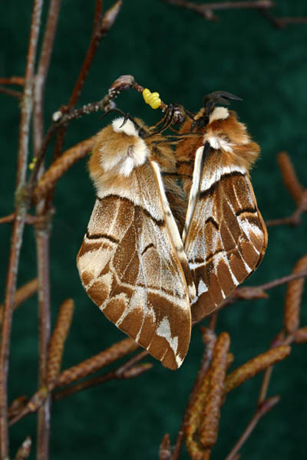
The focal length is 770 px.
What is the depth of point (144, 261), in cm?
10.8
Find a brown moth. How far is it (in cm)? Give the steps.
Pixel: (136, 241)
Edges: (120, 117), (162, 363)
Size in the image = √((162 - 120)² + (363 - 117)²) = 250 px
True size ≈ 3.5 cm
Depth = focal length × true size / size in the image = 770 × 3.5 / 250 = 10.8 cm
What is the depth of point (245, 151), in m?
0.109
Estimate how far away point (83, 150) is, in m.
0.116
